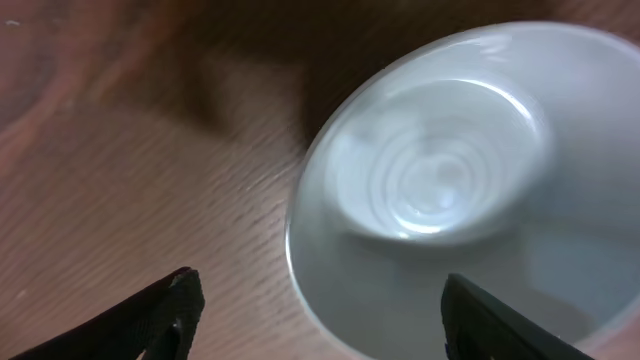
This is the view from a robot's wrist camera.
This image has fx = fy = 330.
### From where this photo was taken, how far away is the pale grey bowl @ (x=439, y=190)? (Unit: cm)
13.8 cm

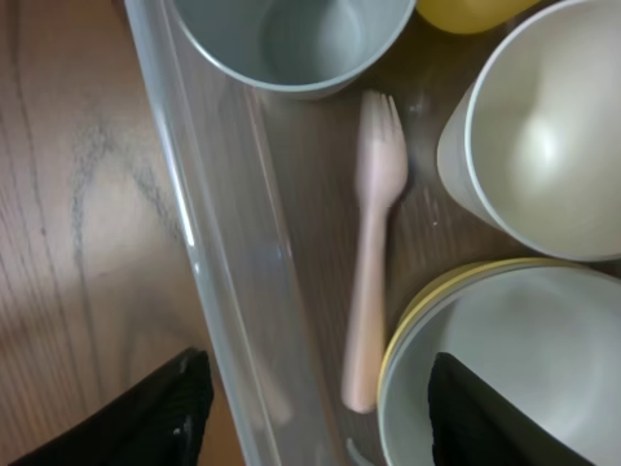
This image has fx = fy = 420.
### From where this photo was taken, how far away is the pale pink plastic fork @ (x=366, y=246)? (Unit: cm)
21.1 cm

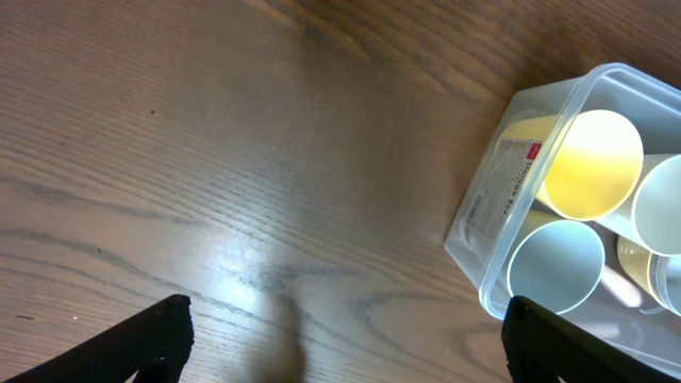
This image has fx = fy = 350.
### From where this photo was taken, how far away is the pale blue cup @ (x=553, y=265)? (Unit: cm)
28.2 cm

